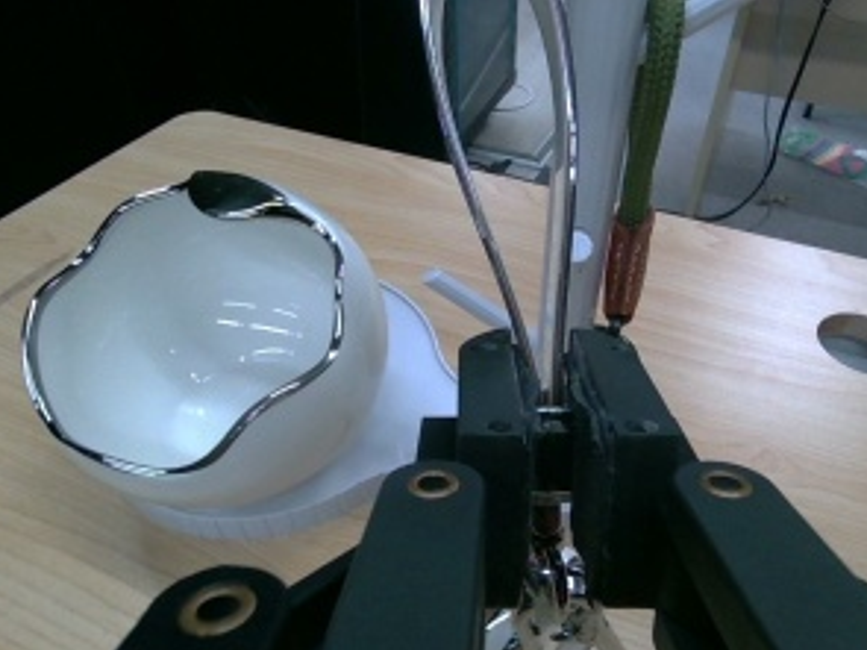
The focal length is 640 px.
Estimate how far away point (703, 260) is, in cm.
41.0
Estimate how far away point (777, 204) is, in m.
1.695
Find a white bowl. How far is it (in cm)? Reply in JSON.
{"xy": [207, 325], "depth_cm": 29.4}
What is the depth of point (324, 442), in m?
0.237
